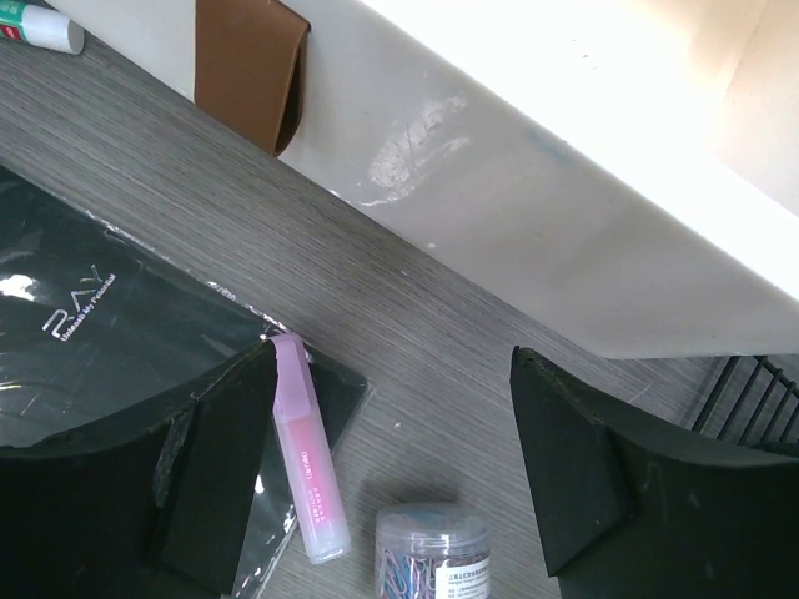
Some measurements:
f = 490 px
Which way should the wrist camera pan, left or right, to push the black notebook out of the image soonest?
right

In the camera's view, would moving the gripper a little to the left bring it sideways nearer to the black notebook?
yes

